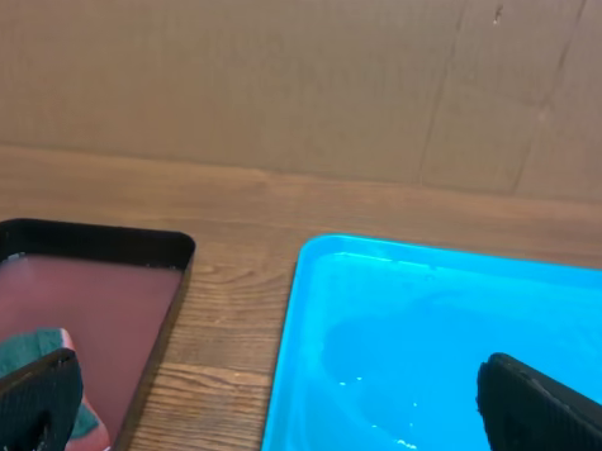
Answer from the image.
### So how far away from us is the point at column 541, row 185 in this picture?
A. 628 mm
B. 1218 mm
A.

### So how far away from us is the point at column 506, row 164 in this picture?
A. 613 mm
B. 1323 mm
A.

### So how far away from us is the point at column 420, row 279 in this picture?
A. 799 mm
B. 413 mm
B.

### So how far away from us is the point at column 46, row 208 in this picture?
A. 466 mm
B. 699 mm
A.

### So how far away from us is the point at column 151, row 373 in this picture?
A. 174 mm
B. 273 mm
B.

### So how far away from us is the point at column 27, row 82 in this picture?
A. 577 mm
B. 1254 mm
A.

